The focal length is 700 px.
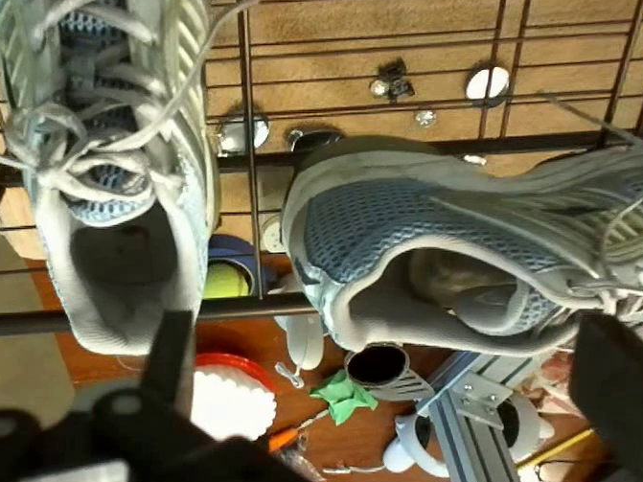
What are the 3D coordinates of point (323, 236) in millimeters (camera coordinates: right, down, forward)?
(0, -2, 322)

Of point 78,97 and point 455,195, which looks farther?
point 455,195

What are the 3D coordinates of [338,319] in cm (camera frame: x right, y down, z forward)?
(0.7, 3.5, 31.2)

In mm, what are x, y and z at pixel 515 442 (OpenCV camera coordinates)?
(252, 266, 952)

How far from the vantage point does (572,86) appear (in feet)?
2.38

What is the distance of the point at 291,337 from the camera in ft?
2.51

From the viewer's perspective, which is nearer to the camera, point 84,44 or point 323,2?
point 84,44

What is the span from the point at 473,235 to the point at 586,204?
0.07 m

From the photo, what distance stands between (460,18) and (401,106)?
0.10 metres

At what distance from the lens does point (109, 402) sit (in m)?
0.11

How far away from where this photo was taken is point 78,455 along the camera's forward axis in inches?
4.20

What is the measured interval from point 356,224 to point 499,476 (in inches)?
25.79

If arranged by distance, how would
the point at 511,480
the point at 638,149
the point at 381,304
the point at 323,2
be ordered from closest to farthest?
the point at 381,304
the point at 638,149
the point at 323,2
the point at 511,480

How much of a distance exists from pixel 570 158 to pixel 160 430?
323mm

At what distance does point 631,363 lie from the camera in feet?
0.46

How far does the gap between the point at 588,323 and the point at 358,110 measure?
1.821ft

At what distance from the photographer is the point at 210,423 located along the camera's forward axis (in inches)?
33.28

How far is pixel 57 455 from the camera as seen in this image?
0.347ft

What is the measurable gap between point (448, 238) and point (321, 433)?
752 millimetres

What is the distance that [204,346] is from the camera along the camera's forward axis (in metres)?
0.85

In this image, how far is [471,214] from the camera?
12.84 inches

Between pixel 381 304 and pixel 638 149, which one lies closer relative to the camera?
pixel 381 304

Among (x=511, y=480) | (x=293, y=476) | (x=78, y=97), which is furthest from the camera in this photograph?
(x=511, y=480)
